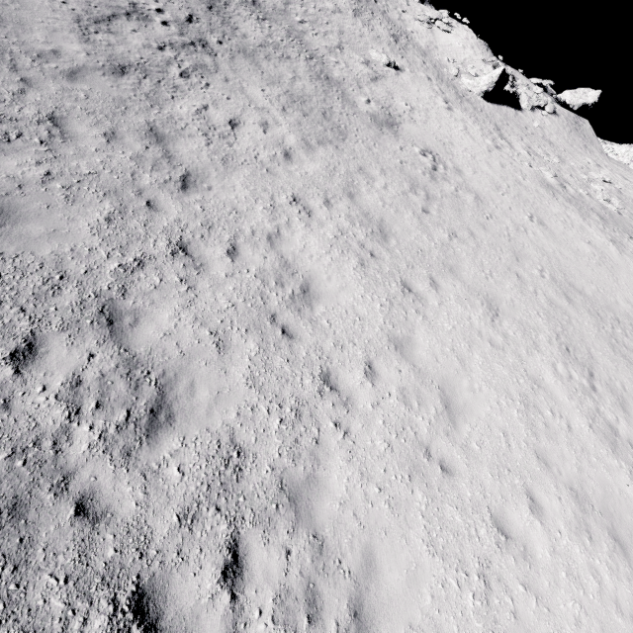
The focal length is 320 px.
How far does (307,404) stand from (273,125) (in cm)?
1048

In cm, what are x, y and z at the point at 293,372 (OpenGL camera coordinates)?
(-46, -110, -626)

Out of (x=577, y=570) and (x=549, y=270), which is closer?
(x=577, y=570)

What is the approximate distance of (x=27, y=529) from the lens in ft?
11.7

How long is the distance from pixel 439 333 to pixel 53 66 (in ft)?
39.2

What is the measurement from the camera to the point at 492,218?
44.7 ft

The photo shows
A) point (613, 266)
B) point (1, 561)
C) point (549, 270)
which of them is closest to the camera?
point (1, 561)

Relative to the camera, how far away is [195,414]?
16.5ft

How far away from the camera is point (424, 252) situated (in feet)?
34.0

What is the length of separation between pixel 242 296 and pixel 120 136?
5170mm

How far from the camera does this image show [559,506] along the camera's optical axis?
6586mm

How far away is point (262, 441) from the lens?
207 inches

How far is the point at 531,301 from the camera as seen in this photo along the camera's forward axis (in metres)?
10.8

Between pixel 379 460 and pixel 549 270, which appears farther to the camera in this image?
pixel 549 270

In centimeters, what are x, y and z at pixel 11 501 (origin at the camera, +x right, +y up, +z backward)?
(-349, -212, -362)

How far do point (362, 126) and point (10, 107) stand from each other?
41.5 ft

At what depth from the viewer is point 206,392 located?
5.31 m

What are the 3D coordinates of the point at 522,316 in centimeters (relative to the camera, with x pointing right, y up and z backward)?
(654, -2, -1004)

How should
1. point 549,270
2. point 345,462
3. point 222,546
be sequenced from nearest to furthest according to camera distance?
1. point 222,546
2. point 345,462
3. point 549,270

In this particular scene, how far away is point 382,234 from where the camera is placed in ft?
33.4

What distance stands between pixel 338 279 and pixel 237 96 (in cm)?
864

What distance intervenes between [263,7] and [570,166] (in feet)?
77.9

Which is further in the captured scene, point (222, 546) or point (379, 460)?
point (379, 460)
